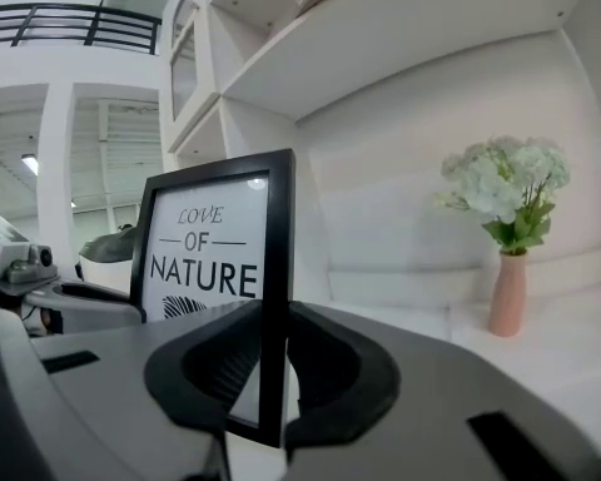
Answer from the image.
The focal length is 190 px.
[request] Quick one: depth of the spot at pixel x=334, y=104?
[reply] ~39.5 centimetres.
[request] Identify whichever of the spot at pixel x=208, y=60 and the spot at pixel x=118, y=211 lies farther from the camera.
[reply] The spot at pixel x=118, y=211.
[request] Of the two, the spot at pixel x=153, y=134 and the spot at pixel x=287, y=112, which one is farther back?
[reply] The spot at pixel x=153, y=134.
